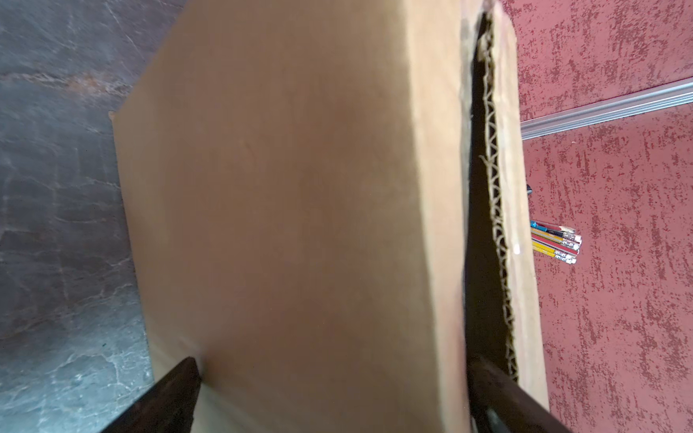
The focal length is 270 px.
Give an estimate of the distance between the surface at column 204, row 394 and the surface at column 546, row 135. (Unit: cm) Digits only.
85.7

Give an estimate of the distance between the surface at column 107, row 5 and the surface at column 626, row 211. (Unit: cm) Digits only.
83.1

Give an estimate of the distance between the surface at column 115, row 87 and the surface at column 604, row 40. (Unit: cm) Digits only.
70.5

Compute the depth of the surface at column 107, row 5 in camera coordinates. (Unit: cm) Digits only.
13.7

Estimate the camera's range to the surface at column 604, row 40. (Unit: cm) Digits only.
48.9

